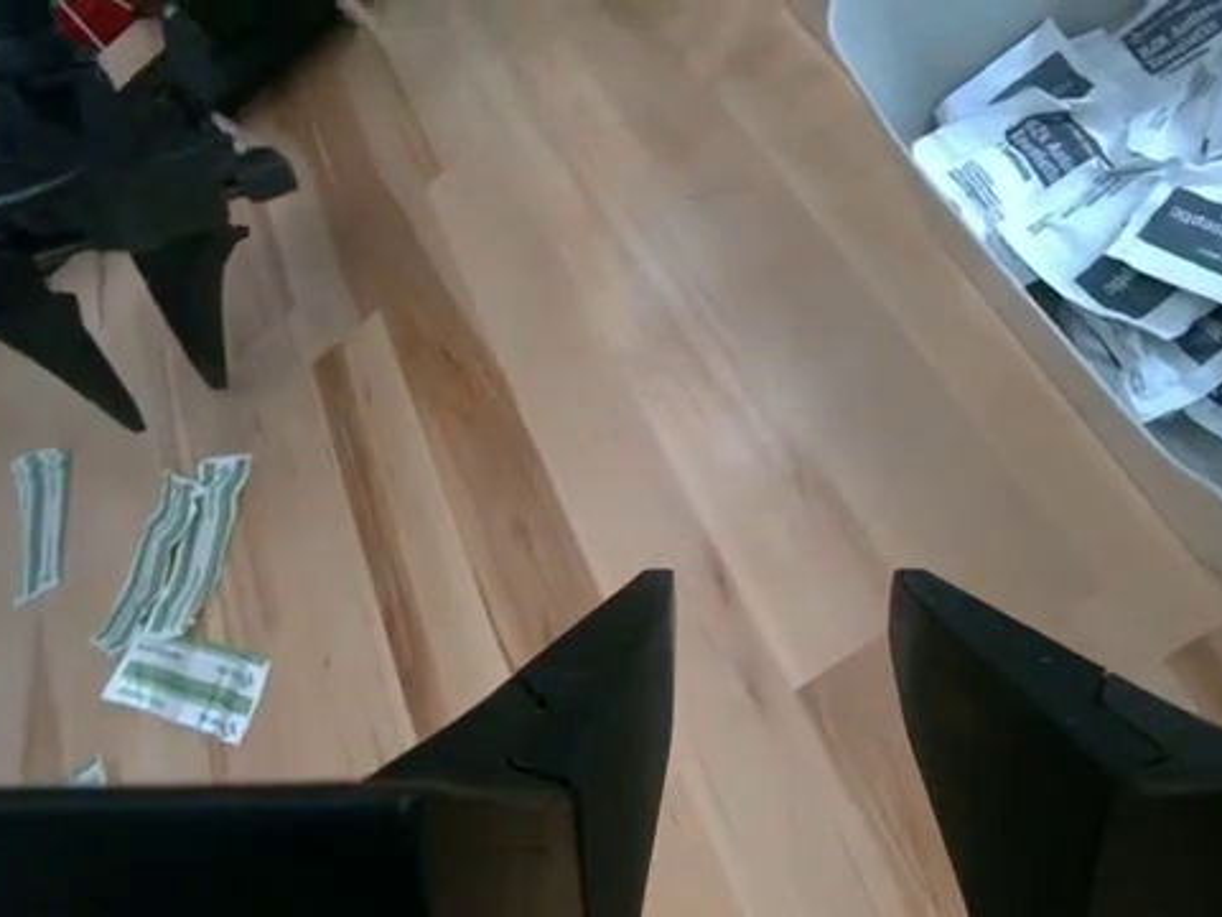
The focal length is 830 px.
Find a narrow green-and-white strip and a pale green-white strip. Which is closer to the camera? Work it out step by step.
Narrow green-and-white strip: pixel (42, 469), depth ≈ 44.6 cm
Pale green-white strip: pixel (199, 561), depth ≈ 37.4 cm
Depths: 37.4 < 44.6
Answer: pale green-white strip
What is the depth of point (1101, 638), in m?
0.22
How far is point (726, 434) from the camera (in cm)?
28.8
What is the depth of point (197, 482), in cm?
39.3
